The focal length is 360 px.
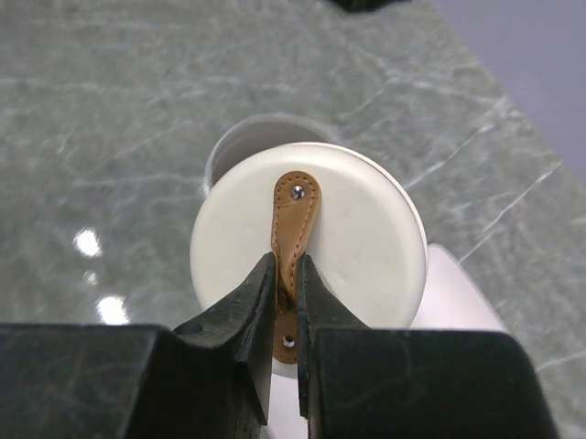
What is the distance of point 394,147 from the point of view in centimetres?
46.7

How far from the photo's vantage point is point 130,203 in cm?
38.9

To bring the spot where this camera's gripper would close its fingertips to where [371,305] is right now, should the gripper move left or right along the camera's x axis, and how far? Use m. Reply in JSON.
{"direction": "right", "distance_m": 0.035}

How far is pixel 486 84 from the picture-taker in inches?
21.00

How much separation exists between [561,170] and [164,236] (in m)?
0.525

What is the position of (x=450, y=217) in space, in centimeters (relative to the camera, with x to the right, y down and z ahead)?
(18.4, 0.0, 44.0)

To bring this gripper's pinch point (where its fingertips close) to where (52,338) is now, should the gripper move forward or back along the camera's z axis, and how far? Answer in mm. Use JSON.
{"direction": "back", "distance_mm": 116}

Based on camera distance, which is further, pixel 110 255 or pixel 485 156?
pixel 485 156

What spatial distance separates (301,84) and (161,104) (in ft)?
0.598

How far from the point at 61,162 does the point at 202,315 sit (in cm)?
40.3

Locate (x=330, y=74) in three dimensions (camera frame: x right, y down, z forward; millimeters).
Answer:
(42, -198, 497)

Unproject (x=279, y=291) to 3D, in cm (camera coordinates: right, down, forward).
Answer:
(-0.8, 2.8, 13.7)

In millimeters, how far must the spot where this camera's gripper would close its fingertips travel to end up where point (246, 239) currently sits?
21

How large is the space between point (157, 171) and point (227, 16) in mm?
263

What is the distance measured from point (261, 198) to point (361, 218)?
4.3cm

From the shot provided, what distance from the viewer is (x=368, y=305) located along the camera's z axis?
0.490 feet

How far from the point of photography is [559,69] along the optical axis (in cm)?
46.6

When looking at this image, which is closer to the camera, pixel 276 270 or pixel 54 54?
pixel 276 270

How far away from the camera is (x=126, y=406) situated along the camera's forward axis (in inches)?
1.17

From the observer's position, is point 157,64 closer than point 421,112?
Yes

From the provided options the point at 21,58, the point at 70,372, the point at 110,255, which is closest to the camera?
the point at 70,372

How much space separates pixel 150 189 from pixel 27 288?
0.489 feet

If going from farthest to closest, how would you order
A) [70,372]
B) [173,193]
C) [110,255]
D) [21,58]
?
[21,58], [173,193], [110,255], [70,372]

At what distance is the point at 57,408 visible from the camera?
3.0 cm

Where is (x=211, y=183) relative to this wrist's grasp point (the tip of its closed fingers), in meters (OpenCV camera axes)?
(-0.057, -0.042, 0.105)

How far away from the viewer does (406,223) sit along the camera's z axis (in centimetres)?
14.7

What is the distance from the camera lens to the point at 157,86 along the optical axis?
45.0cm
